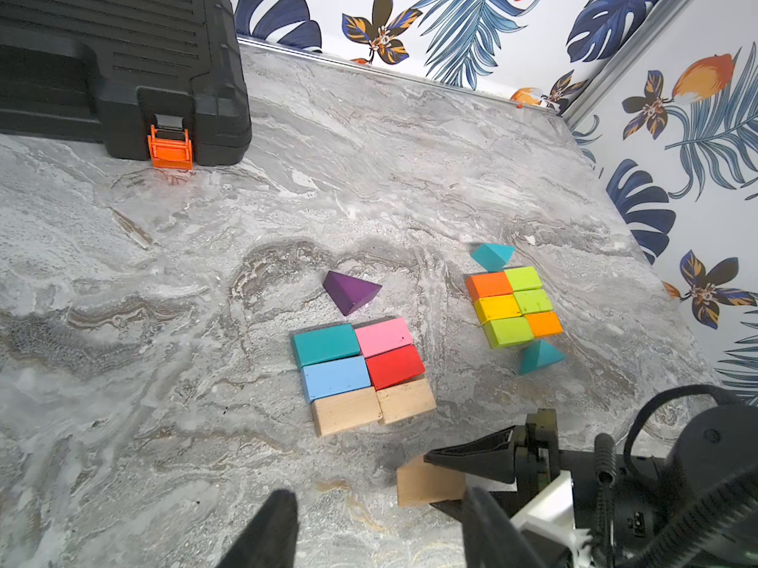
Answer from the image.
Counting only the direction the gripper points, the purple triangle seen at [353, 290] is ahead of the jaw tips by 285 millimeters.
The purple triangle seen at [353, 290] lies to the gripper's left.
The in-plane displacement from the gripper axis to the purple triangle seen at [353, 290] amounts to 30 millimeters to the left and 71 millimeters down.
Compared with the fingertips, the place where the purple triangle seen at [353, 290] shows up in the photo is higher.
